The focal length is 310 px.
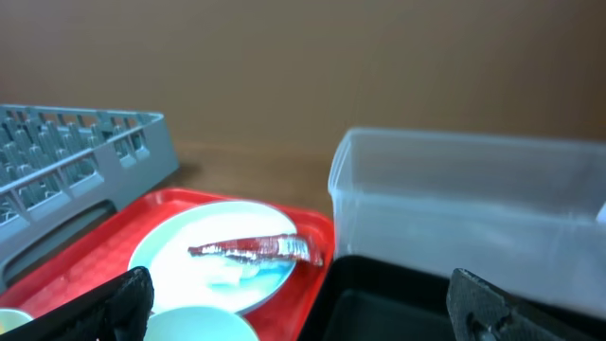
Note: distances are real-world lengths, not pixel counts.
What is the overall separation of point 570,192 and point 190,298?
470mm

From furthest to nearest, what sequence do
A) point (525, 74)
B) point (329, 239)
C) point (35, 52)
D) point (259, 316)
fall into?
point (35, 52)
point (525, 74)
point (329, 239)
point (259, 316)

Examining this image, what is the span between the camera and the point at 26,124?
62.6 centimetres

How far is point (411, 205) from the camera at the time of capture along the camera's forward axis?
442 mm

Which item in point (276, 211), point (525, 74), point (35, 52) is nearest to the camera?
point (276, 211)

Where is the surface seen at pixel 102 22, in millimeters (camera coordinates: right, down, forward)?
(-398, -298, 614)

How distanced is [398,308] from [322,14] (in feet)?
1.513

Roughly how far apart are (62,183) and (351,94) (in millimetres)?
462

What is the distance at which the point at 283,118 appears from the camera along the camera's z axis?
24.53 inches

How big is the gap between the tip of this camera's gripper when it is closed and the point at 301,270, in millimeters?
250

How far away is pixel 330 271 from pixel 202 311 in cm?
11.6

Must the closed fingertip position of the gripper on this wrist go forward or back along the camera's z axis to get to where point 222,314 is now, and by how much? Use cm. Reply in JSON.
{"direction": "forward", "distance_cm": 14.3}

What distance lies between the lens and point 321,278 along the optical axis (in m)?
0.307

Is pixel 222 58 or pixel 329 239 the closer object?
pixel 329 239

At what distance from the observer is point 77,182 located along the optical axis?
1.290 feet

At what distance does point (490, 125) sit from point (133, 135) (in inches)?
23.80

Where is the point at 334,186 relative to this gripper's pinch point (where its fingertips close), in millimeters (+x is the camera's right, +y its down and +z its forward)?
(34, -19, 211)

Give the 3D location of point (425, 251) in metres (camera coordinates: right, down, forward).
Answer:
(0.145, 0.095, 0.354)

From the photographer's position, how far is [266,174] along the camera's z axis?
54.5 centimetres

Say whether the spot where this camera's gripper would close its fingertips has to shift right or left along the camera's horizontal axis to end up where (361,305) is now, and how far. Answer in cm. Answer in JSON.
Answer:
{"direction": "right", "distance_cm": 5.9}

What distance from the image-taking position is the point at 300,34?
543 millimetres

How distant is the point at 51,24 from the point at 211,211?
588mm

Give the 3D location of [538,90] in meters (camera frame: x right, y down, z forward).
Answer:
(0.392, -0.130, 0.500)

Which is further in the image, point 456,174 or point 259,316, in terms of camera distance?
point 456,174

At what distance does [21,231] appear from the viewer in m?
0.331

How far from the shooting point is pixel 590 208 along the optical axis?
373mm

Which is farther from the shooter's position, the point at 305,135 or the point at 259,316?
the point at 305,135
